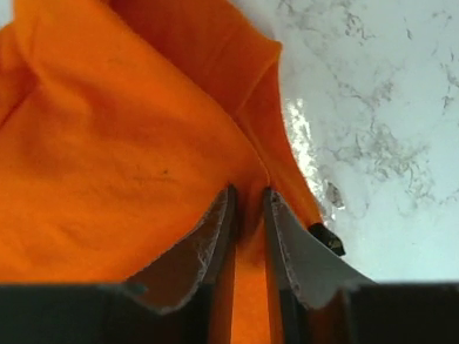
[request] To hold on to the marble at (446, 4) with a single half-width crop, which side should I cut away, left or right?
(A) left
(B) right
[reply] A
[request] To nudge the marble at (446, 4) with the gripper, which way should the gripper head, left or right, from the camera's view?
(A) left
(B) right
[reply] B
